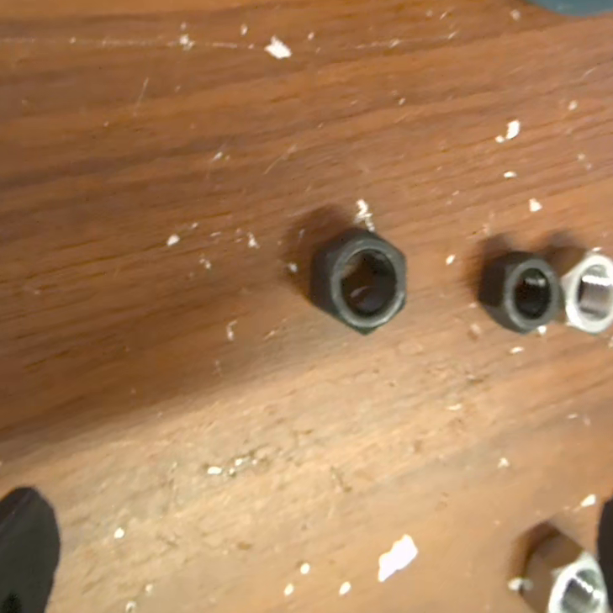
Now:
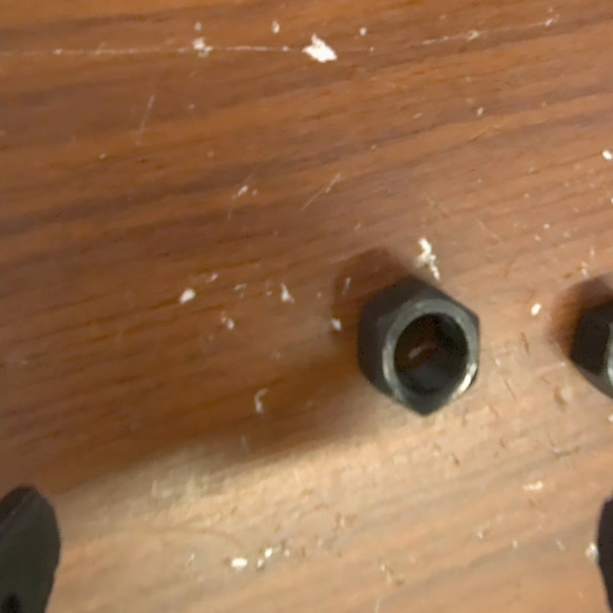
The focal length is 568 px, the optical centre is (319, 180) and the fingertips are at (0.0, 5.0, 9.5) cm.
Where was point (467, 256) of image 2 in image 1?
[395, 214]
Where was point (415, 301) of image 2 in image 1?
[356, 239]
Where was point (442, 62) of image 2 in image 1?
[372, 62]
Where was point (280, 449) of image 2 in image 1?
[248, 371]
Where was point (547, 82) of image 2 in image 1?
[452, 81]
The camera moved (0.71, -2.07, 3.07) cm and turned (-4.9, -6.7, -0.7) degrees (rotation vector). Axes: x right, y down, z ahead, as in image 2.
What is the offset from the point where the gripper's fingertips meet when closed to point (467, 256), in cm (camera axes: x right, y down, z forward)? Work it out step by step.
In image 1: (395, 214)
Lens distortion: small
Corrected for the turn = (395, 214) rotated by (4.9, 6.7, 0.7) degrees = (464, 167)
Shift in y = 167 − 256 = -89 px
Pixels from centre = 167 − 180 = -13 px
Depth = (focal length × move down − pixels from centre × move ahead) ÷ shift = (568 × (-2.07) − (-13) × 3.07) ÷ (-89) = (-1175.76 − (-39.91)) ÷ (-89) = -1135.85 ÷ (-89) = 12.8 cm
Right of the camera = (x − centre x) × depth ÷ focal length = (467 − 319) × 12.8 ÷ 568 = 3.3 cm
Down from the camera = (y − centre y) × depth ÷ focal length = (256 − 180) × 12.8 ÷ 568 = 1.7 cm
Offset = (right, down, depth) − fingertips = (3.3, 1.7, 12.8) − (0.0, 5.0, 9.5) = (3.3, -3.3, 3.3) cm
Between the fingers? no
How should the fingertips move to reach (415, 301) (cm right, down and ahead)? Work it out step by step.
In image 1: (356, 239)
Lens distortion: small
Corrected for the turn = (356, 239) rotated by (4.9, 6.7, 0.7) degrees = (423, 192)
Shift in y = 192 − 301 = -109 px
Pixels from centre = 192 − 180 = 12 px
Depth = (focal length × move down − pixels from centre × move ahead) ÷ shift = (568 × (-2.07) − 12 × 3.07) ÷ (-109) = (-1175.76 − 36.84) ÷ (-109) = -1212.6 ÷ (-109) = 11.1 cm
Right of the camera ≈ 1.9 cm
Down from the camera ≈ 2.2 cm
Offset = (right, down, depth) − fingertips = (1.9, 2.2, 11.1) − (0.0, 5.0, 9.5) = (1.9, -2.8, 1.6) cm
Between the fingers? no
